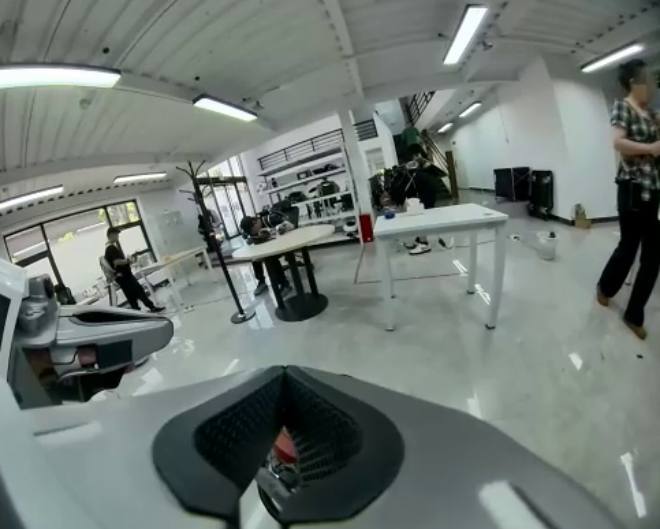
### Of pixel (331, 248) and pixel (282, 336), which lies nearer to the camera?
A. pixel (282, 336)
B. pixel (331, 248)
A

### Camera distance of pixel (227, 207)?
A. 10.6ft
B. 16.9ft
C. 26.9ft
B

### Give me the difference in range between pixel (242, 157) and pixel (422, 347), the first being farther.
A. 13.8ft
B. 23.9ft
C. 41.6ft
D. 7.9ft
A

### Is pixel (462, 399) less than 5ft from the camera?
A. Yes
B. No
A

